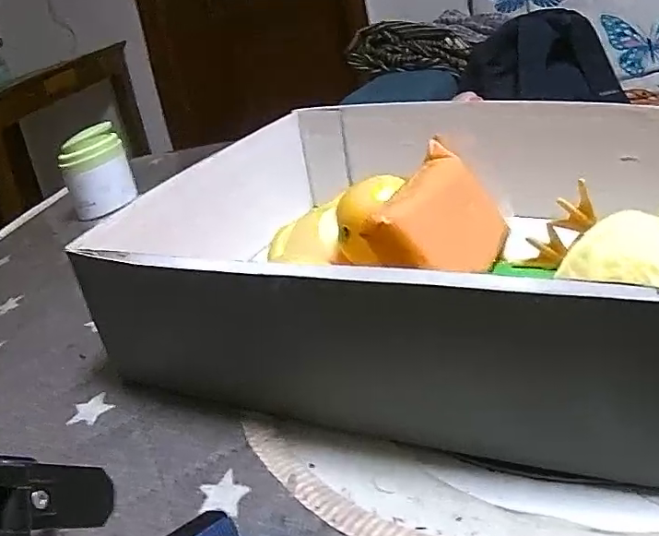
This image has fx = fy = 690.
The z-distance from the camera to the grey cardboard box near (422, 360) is 211mm.
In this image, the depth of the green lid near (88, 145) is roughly 602mm.
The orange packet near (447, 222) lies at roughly 234mm from the camera.
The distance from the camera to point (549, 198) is 365mm.
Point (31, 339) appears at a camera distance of 410mm.
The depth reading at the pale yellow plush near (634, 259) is 206mm.
